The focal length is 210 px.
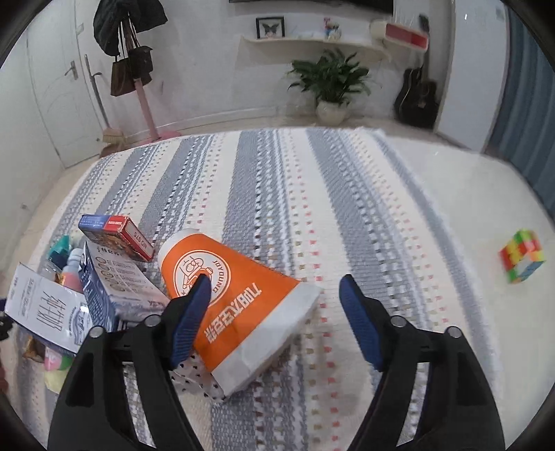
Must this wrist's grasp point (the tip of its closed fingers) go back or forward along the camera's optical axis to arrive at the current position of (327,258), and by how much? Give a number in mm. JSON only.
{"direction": "forward", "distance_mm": 67}

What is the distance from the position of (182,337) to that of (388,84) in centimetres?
183.5

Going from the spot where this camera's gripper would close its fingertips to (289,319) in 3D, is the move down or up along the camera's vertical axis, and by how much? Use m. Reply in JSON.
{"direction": "down", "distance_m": 0.018}

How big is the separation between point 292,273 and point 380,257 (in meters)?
0.090

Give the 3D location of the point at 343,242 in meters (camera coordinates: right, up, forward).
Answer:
(0.067, -0.017, 0.208)

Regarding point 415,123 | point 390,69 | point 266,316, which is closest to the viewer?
point 266,316

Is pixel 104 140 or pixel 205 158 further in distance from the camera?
pixel 104 140

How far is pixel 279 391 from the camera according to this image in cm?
12.2

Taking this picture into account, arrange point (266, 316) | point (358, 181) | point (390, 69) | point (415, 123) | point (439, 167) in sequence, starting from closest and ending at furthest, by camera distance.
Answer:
point (266, 316) → point (358, 181) → point (439, 167) → point (390, 69) → point (415, 123)

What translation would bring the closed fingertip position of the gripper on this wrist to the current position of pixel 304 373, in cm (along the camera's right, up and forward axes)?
(1.9, -7.3, 0.2)

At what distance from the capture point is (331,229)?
0.220 metres

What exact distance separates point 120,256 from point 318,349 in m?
0.202

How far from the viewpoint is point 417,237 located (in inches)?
8.20

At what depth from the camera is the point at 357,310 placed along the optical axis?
8.6 centimetres

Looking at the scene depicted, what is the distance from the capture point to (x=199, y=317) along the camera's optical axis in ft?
0.307

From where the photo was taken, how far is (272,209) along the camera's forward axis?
9.51 inches

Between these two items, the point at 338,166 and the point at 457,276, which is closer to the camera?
the point at 457,276

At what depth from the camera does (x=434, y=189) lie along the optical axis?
0.262 m

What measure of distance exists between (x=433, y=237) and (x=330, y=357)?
0.183 metres

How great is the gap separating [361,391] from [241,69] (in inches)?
62.47

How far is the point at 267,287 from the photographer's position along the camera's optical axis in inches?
5.26

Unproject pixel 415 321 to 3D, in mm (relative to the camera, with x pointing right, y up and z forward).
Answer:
(124, -86, 149)

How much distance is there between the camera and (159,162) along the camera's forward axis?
332 millimetres

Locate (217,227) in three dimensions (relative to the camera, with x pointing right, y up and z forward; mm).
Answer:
(-65, -2, 227)

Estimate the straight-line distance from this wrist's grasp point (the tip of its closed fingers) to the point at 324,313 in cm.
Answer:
6.1

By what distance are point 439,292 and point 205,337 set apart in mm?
214

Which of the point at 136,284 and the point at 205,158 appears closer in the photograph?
the point at 136,284
